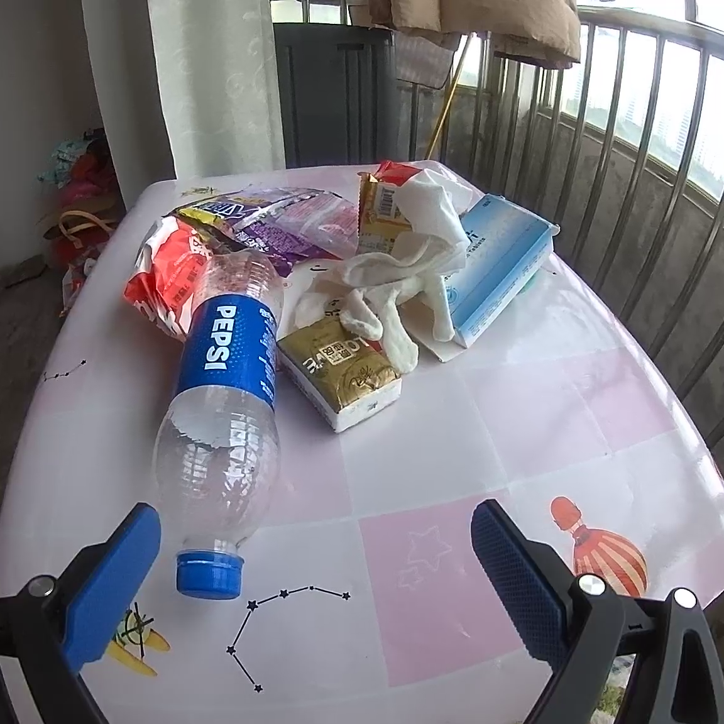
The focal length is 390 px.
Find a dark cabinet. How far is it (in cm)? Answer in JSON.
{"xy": [334, 95], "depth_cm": 79.9}
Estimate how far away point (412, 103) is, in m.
1.232
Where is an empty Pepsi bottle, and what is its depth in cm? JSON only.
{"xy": [222, 428], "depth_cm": 17.8}
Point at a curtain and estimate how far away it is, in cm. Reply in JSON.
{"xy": [213, 81], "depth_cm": 64.9}
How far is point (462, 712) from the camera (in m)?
0.130
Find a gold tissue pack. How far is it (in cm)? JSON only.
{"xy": [342, 374], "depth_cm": 23.2}
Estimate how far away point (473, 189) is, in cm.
53.2
